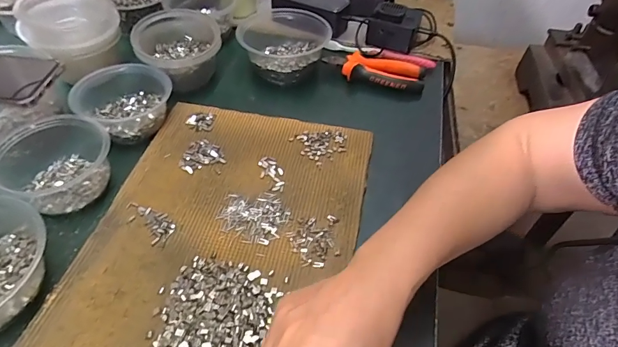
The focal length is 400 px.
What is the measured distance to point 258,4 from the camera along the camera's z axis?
0.752 metres

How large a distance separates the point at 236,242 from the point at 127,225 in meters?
0.118

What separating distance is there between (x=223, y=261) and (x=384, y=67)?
37.3 centimetres

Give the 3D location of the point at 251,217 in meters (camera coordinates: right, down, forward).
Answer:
(-0.060, 0.047, 0.423)

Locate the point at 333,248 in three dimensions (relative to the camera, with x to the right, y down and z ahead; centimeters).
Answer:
(2.5, 7.5, 40.0)

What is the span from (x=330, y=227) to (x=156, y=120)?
25.4 cm

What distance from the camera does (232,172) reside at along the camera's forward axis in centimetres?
46.7

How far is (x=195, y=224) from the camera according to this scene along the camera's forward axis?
417mm

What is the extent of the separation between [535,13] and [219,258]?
72.4 centimetres

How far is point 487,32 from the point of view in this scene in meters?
0.773

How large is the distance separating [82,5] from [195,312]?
1.570 ft

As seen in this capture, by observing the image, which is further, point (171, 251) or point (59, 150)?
point (59, 150)

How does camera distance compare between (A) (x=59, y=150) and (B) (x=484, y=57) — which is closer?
(A) (x=59, y=150)

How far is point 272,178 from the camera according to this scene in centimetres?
46.0

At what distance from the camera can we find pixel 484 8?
725mm

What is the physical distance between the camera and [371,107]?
2.011ft

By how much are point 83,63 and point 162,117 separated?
0.544 feet

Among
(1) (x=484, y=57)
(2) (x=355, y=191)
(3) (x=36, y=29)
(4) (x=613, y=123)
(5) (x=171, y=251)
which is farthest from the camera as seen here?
(1) (x=484, y=57)

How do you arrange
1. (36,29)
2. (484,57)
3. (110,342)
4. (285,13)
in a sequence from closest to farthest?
(110,342)
(36,29)
(285,13)
(484,57)

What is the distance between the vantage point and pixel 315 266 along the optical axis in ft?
1.269

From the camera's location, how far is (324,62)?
60.2cm

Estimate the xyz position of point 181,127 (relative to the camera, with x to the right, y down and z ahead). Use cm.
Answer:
(-16.5, -6.0, 51.8)
